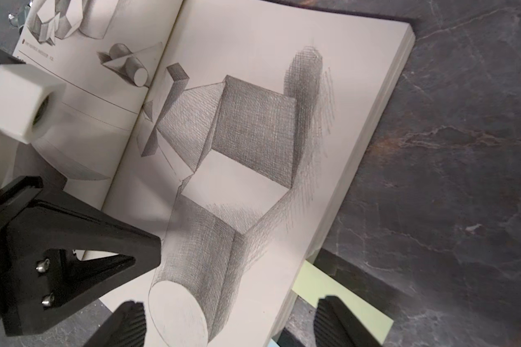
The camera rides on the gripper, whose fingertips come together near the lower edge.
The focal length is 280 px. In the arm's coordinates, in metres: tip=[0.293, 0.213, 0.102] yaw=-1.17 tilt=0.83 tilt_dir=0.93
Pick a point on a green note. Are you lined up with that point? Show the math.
Green note: pixel (328, 280)
Spot straight below the gripper: (298, 285)
Error right in the image ~ 0.018 m
Error up in the image ~ 0.003 m
Image right, in the arm's axes = (cos(yaw), sin(yaw)) = (cos(-1.17), sin(-1.17)) = (0.390, -0.921)
Image up, in the arm's axes = (-sin(yaw), cos(yaw)) = (0.921, 0.390)
Move = error right * image right + error up * image up = 0.018 * (0.390, -0.921) + 0.003 * (0.921, 0.390) = (0.010, -0.015) m
Goal = tip + move = (0.293, 0.213) + (0.010, -0.015) = (0.303, 0.198) m
Distance to move = sqrt(0.010**2 + (-0.015)**2) = 0.018 m
Lined up (within 0.02 m)? 0.018 < 0.02, so yes
